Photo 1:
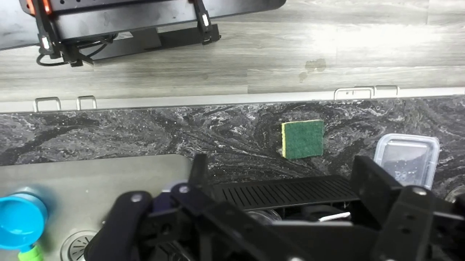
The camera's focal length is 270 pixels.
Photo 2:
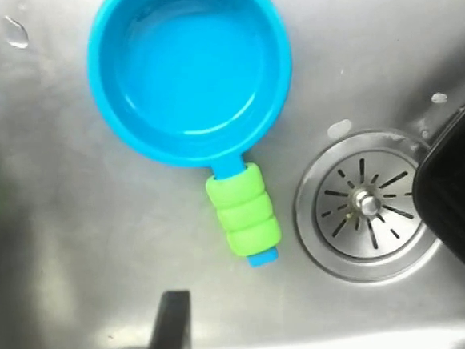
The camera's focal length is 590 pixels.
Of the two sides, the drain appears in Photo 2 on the right.
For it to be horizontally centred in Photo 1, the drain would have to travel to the right.
